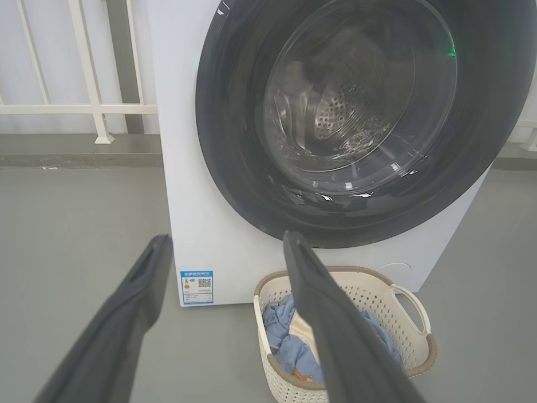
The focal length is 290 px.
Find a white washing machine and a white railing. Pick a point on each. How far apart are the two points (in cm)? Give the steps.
White washing machine: at (341, 95), depth ≈ 46.0 cm
White railing: at (3, 109), depth ≈ 109.8 cm
Gap across the image ≈ 108.0 cm
Depth gap = 109.8 - 46.0 = 63.8 cm
Total distance = √(gap across the image² + depth gap²) = √(108.0² + 63.8²) = 125.4 cm
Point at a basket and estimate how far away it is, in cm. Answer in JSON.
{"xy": [371, 290], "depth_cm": 58.4}
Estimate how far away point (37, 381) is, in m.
0.496
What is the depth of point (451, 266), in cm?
78.2
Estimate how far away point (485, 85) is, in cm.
38.7
